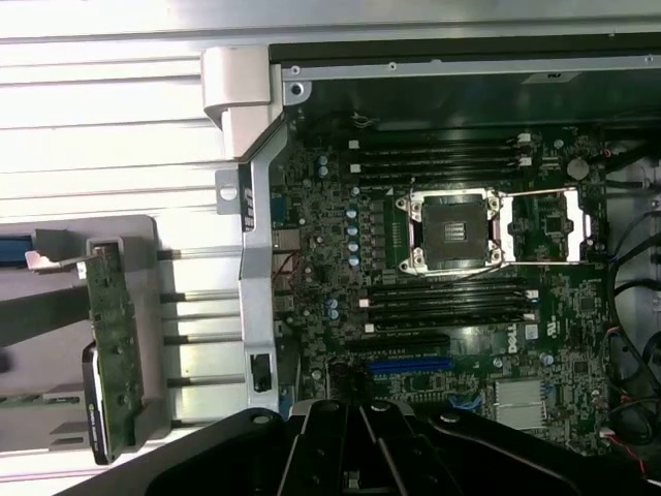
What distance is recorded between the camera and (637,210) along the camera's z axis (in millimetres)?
377

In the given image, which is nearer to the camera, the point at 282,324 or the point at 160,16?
the point at 282,324

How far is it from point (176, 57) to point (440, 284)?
316 mm

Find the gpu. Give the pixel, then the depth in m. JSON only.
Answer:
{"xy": [107, 341], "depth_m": 0.306}

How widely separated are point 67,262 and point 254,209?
5.39 inches

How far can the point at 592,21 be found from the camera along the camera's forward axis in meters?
0.36

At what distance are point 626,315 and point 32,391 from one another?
558 millimetres

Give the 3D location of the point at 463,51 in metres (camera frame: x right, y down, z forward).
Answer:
(0.069, -0.105, 0.210)

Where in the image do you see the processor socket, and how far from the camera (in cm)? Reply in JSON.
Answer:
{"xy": [453, 234], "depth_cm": 36.0}

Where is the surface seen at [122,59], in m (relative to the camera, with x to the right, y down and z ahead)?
(-0.189, -0.176, 0.367)

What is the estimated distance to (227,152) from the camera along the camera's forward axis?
0.703ft

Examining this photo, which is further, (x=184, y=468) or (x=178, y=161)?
(x=178, y=161)

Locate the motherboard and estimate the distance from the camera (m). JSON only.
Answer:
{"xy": [453, 309], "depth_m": 0.363}

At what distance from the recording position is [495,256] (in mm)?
359

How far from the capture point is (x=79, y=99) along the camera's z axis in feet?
1.21

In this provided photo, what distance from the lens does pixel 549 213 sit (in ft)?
1.20

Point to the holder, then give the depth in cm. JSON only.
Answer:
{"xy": [139, 234], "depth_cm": 36.7}

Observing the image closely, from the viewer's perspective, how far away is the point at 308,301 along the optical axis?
36.0 centimetres

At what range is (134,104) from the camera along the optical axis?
0.37m

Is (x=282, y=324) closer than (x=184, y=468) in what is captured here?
No

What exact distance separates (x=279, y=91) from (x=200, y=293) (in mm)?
227
